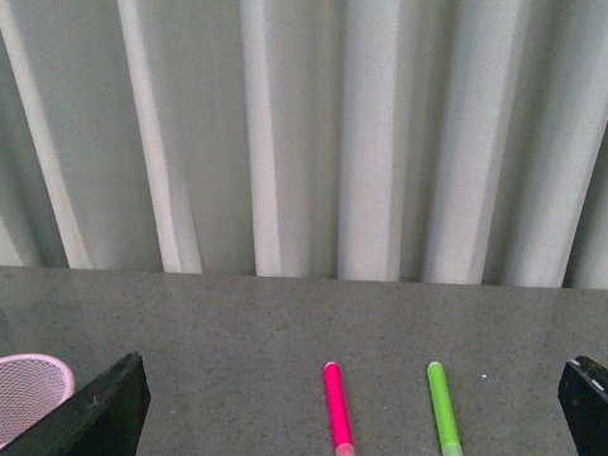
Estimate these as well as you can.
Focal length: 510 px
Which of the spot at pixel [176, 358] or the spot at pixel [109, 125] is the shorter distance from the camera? the spot at pixel [176, 358]
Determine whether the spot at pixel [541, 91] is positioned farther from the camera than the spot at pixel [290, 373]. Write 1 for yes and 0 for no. 1
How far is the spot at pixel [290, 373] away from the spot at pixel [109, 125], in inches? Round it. 14in
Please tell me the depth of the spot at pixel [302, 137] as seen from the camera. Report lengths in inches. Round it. 23in
